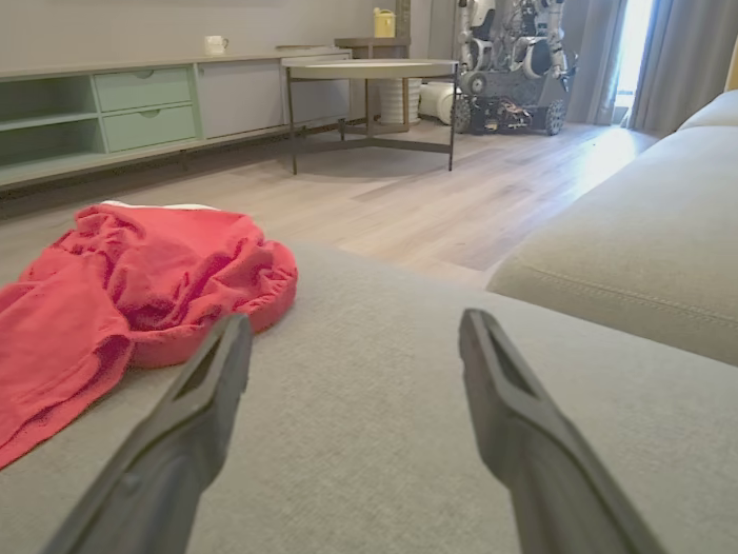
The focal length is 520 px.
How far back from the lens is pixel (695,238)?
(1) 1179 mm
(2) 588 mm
(2)

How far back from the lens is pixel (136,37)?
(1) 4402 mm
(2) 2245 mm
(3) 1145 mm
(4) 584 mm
(2)

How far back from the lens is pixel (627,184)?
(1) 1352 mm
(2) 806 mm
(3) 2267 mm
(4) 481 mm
(2)

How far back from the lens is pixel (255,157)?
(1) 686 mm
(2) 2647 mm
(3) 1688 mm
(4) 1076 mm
(2)

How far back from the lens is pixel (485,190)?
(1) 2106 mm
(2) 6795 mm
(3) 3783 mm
(1)

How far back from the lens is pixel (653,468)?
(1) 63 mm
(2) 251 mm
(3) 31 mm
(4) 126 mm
(2)

